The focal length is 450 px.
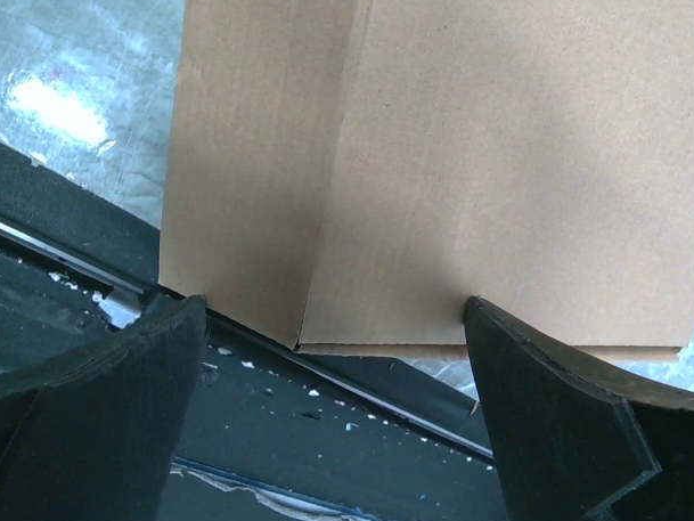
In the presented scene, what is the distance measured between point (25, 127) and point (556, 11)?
172 mm

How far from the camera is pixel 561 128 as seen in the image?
137 millimetres

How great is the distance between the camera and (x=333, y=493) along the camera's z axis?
0.835ft

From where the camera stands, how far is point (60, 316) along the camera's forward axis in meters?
0.176

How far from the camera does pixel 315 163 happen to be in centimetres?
12.2

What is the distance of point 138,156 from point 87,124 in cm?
1.9

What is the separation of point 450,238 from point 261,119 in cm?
6.7

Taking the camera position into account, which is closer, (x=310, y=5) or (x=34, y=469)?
(x=34, y=469)

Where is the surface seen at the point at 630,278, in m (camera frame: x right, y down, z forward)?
(0.111, 0.007, 0.173)

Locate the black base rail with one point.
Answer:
(80, 267)

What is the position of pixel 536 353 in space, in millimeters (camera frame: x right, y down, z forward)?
(40, 20, 95)

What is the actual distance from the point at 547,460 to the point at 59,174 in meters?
0.174

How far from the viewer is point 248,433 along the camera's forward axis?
0.730ft

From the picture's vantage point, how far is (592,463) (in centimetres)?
7.2

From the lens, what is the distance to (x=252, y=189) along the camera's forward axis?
0.439ft

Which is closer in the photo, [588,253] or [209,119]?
[209,119]

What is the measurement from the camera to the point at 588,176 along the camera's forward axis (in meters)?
0.148

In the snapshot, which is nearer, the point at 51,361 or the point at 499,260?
the point at 51,361
